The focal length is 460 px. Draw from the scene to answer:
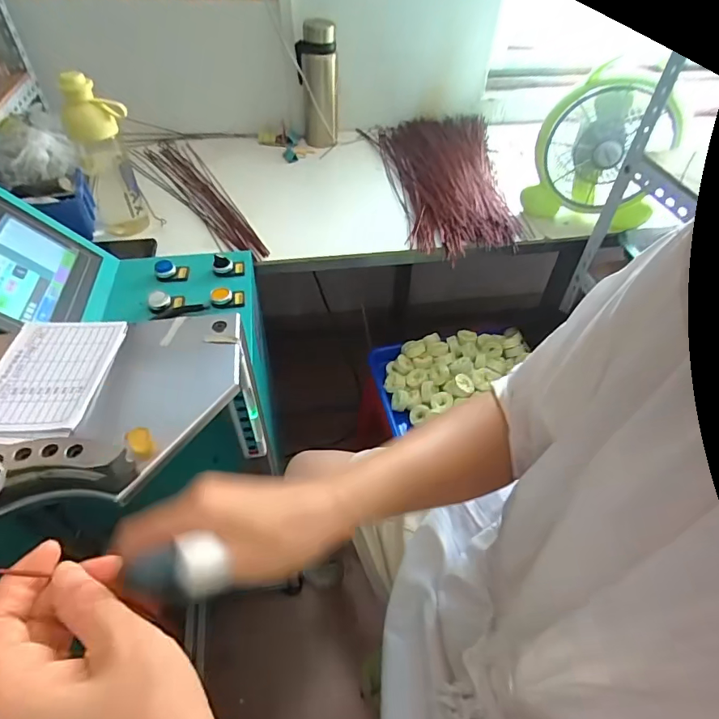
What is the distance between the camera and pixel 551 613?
26.4 cm

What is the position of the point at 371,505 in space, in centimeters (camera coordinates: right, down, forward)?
(0.8, 9.7, 30.5)

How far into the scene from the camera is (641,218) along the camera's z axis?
0.825m

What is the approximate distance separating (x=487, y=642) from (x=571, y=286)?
716 mm

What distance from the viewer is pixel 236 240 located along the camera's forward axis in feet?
2.566

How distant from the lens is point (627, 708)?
209mm

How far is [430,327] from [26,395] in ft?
4.460

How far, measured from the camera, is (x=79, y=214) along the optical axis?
2.518 ft

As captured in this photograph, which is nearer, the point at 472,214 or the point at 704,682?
the point at 704,682

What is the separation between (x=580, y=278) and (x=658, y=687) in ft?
2.524

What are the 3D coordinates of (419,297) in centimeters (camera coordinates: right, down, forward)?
(19.9, -20.7, 153.2)

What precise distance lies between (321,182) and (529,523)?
93.5cm

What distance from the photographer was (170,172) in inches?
39.42

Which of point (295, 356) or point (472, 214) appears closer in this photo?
point (472, 214)

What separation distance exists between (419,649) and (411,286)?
1.159m

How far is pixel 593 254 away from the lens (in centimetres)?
82.8

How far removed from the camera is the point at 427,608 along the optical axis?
461 millimetres

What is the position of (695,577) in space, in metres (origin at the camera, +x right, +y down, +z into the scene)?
(0.139, 0.090, 0.190)

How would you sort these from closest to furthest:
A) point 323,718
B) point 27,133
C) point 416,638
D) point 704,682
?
point 704,682
point 416,638
point 27,133
point 323,718

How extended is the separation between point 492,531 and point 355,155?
888 millimetres

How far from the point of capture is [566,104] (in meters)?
0.745

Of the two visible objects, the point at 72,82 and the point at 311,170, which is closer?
the point at 72,82

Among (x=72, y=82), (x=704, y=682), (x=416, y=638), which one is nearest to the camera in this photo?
(x=704, y=682)
